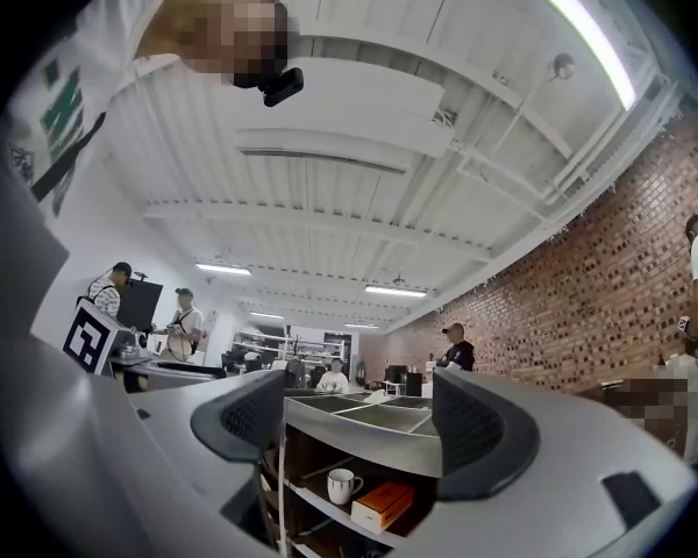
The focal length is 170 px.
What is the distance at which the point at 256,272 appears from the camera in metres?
3.58

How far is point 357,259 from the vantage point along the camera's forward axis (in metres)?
3.11

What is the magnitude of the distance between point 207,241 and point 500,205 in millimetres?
4697

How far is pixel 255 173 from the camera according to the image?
5.470 feet

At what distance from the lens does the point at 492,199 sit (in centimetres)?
163.2

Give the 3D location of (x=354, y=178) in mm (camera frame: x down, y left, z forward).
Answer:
(-1052, -45, 1693)

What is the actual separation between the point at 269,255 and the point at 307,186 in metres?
1.79

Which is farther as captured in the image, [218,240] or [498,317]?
[218,240]

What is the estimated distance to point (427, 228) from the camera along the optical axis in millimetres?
2250

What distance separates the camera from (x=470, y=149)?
40.07 inches

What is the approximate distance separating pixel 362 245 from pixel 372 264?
581 millimetres

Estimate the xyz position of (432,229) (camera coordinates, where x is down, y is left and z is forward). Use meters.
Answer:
(-0.687, -1.144, 2.233)

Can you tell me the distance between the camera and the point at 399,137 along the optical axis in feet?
3.31

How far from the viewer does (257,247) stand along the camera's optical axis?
2.94m

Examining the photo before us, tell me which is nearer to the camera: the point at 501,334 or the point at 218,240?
the point at 501,334

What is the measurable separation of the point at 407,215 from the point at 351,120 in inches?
54.10

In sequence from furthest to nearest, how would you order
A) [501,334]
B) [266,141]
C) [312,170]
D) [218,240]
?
[218,240]
[501,334]
[312,170]
[266,141]

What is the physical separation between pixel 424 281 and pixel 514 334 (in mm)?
2095

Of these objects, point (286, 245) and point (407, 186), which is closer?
point (407, 186)

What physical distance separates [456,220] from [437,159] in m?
0.96

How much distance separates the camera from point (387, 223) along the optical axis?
2249 millimetres

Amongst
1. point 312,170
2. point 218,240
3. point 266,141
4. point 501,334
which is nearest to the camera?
point 266,141

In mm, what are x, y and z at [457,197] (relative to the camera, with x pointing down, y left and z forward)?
(-957, -1251, 1720)
